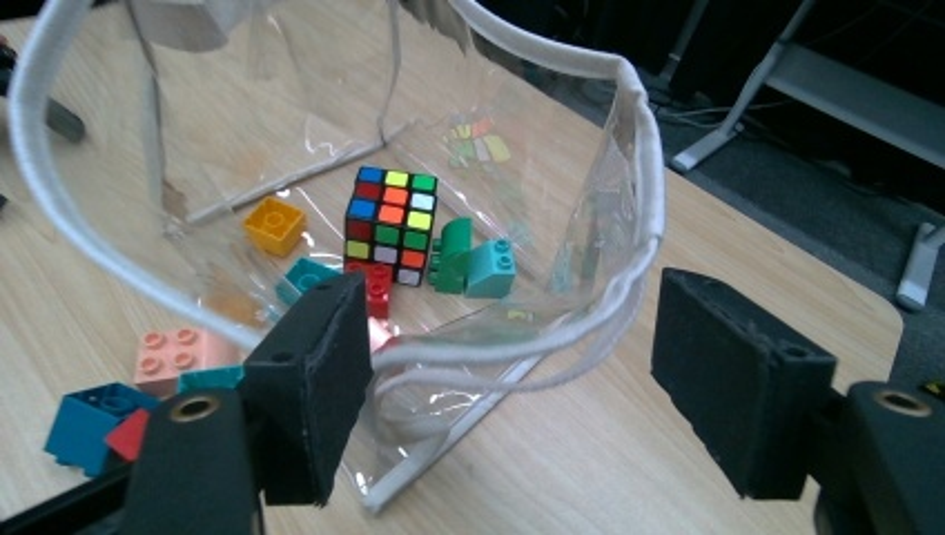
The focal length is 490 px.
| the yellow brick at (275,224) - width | 0.038 m |
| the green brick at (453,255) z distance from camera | 0.321 m |
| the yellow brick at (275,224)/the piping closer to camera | the piping |
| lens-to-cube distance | 0.306 m |
